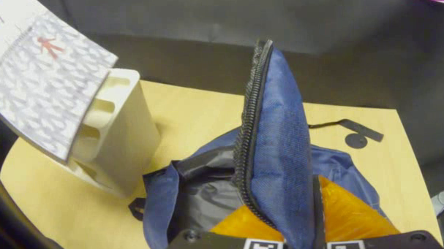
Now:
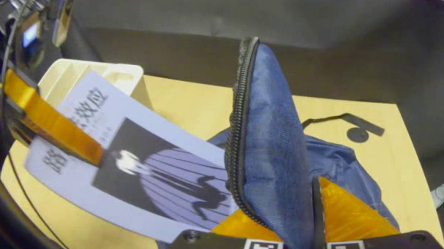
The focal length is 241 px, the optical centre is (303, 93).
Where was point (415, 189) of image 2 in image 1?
[415, 195]
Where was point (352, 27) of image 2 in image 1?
[349, 31]
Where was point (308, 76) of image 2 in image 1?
[306, 81]
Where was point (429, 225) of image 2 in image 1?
[430, 228]
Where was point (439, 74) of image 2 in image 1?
[438, 78]
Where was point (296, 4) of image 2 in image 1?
[293, 8]
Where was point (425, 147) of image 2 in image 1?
[425, 152]
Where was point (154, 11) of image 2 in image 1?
[152, 16]
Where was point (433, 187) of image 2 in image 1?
[434, 193]
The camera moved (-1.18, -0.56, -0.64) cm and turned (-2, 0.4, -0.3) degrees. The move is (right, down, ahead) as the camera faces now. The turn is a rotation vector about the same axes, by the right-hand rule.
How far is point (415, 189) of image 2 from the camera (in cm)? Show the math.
Same point in image 1: (415, 195)
Lens distortion: too large to triangulate
Estimated depth ≈ 46.1 cm
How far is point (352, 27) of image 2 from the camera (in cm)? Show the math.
Same point in image 1: (349, 31)
Lens distortion: too large to triangulate
Estimated depth ≈ 57.2 cm
